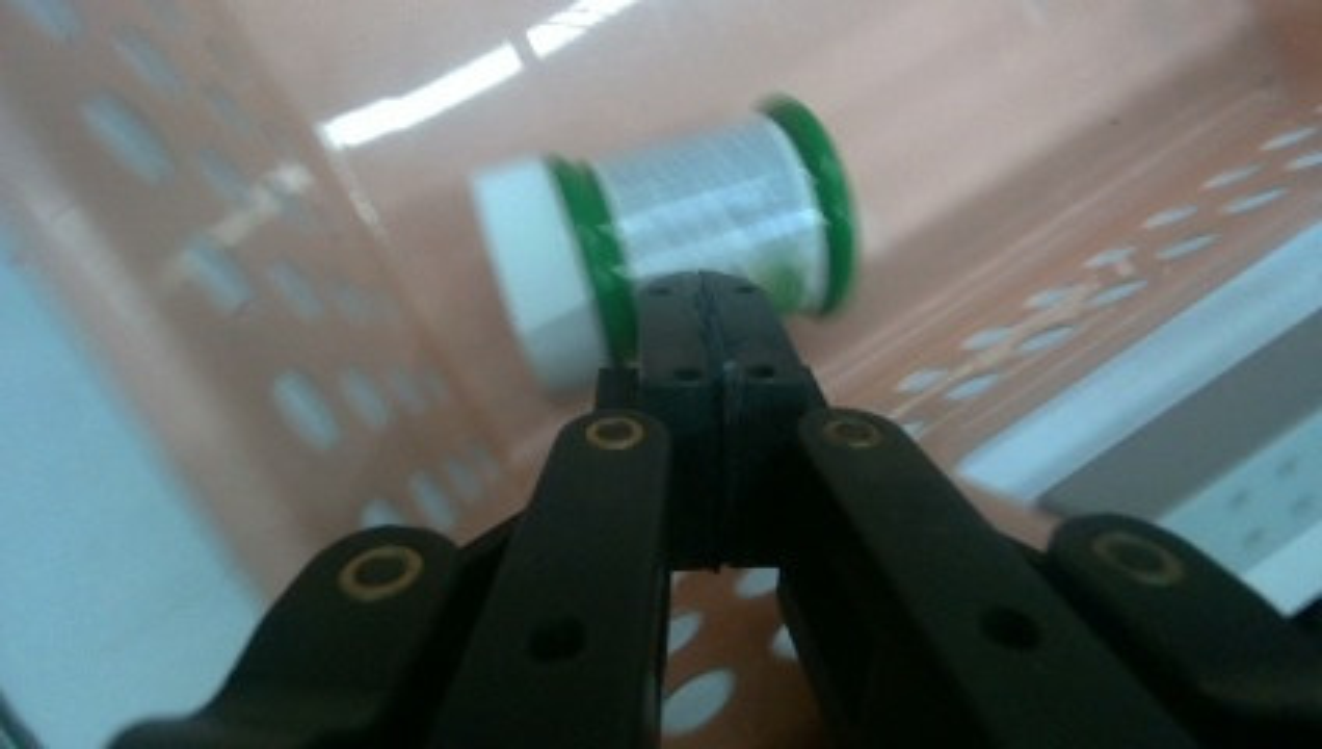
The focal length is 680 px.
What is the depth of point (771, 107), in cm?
13.3
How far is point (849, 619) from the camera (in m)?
0.068
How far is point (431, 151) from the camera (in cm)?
13.3
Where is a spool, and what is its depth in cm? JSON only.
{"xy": [671, 235], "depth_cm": 11.0}
